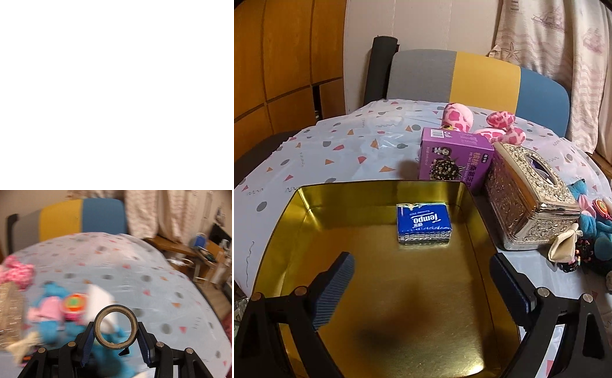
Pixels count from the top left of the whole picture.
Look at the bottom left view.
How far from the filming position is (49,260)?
0.462 metres

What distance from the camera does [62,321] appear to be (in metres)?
0.181

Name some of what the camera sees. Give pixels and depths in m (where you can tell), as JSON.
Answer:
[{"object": "wooden desk", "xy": [186, 249], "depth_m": 0.832}, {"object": "black tape roll", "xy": [116, 327]}, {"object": "blue plush toy", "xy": [49, 325], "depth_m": 0.169}, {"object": "white sponge", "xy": [99, 300], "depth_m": 0.186}, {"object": "patterned tablecloth", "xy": [135, 279], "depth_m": 0.373}]

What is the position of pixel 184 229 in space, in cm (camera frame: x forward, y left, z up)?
(93.8, -81.1, 68.2)

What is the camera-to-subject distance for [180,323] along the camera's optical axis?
0.257 metres

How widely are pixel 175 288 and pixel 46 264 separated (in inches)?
23.72

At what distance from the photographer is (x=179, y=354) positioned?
0.058 metres

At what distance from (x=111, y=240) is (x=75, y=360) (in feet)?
1.915

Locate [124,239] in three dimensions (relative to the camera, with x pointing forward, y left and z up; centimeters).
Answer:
(63.3, -5.6, 29.2)

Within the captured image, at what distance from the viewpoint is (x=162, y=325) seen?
25.2 centimetres

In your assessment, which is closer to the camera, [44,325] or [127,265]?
[44,325]

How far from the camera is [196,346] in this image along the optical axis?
0.635 feet

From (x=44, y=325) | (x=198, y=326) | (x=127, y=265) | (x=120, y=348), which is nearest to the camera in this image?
(x=120, y=348)

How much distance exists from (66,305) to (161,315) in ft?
0.827

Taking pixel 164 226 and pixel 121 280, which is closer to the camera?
pixel 121 280

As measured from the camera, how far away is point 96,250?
472 millimetres

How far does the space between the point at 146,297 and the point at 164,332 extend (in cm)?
12.6

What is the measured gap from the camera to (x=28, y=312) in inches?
8.87
